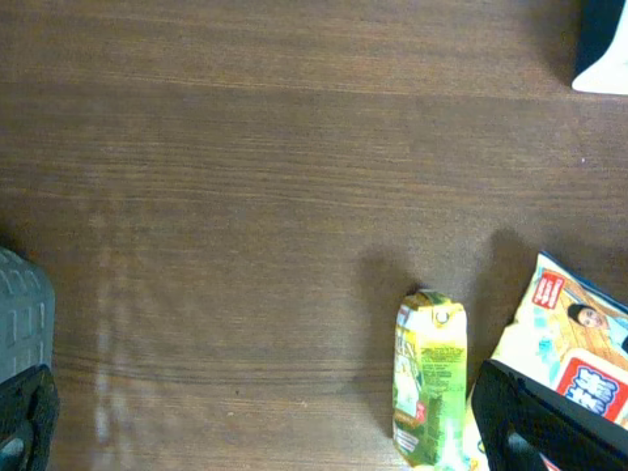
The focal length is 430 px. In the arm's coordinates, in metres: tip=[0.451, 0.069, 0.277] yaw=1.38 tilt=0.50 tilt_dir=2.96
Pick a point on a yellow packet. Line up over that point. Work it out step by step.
Yellow packet: at (431, 331)
Going straight down, the gripper lands at: (268, 288)
Error right in the picture ~ 0.130 m
Error up in the picture ~ -0.029 m
Picture right, in the arm's axes = (cos(yaw), sin(yaw)) = (cos(1.38), sin(1.38)) = (0.190, 0.982)
Picture up, in the arm's axes = (-sin(yaw), cos(yaw)) = (-0.982, 0.190)
Move = error right * picture right + error up * picture up = 0.130 * (0.190, 0.982) + (-0.029) * (-0.982, 0.190) = (0.053, 0.122) m
Goal = tip + move = (0.451, 0.069) + (0.053, 0.122) = (0.504, 0.191) m
Length of the move = sqrt(0.053**2 + 0.122**2) = 0.133 m
Lined up already (within 0.02 m)? 0.133 >= 0.02, so no
